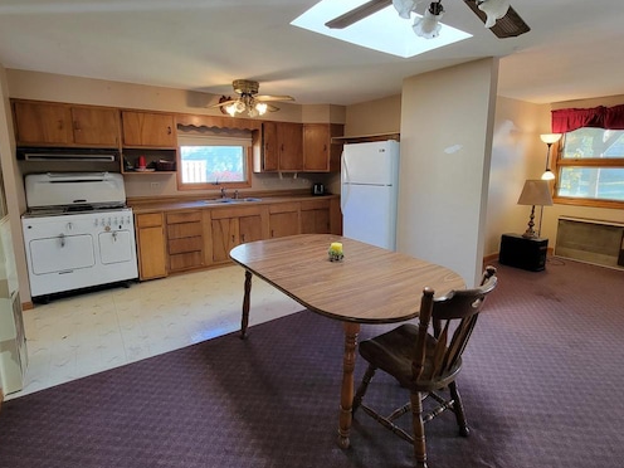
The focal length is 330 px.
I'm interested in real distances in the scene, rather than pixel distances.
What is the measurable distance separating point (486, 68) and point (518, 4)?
3.41 feet

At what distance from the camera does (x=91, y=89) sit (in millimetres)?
3547

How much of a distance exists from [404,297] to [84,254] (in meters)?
3.33

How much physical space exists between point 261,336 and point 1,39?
10.0ft

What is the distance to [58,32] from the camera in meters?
2.28

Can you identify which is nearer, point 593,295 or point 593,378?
point 593,378

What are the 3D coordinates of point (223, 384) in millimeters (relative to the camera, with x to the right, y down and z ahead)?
(-575, 965, 2185)

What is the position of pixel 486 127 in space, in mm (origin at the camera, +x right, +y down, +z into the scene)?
(1584, -975, 2911)

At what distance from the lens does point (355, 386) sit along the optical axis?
7.11 ft

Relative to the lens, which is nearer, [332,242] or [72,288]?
[332,242]

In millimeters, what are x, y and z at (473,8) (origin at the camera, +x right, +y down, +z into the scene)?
(728, -1020, 1406)

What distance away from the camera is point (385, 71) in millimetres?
3252

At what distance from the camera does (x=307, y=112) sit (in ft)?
16.9

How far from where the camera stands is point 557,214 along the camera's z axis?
16.4 ft

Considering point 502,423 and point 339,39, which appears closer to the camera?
point 502,423

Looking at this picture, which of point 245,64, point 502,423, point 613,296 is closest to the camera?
point 502,423

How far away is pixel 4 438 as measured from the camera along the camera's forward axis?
1.77 m

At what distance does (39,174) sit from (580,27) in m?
4.92

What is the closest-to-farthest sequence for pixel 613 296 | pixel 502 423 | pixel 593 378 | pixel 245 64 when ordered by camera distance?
pixel 502 423 → pixel 593 378 → pixel 245 64 → pixel 613 296

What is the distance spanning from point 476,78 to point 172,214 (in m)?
3.58

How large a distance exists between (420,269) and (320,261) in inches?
25.2

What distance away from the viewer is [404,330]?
194cm

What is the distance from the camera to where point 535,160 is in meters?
4.99
